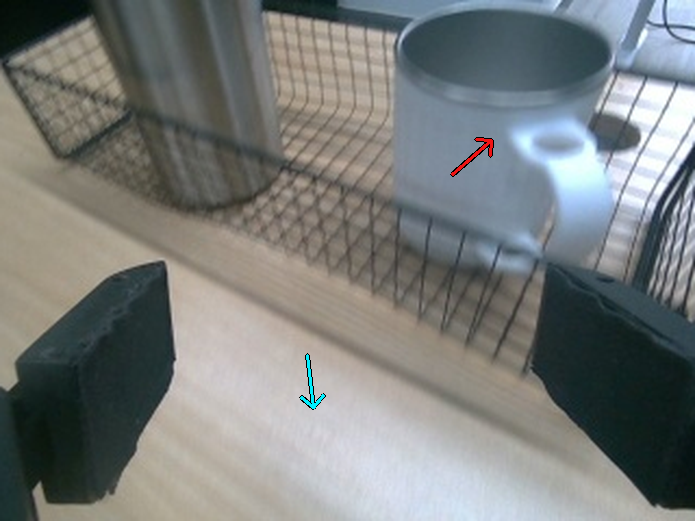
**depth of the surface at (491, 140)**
About 184 millimeters

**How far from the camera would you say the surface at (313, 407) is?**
About 207 millimeters

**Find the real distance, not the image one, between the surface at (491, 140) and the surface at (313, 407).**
About 133 millimeters

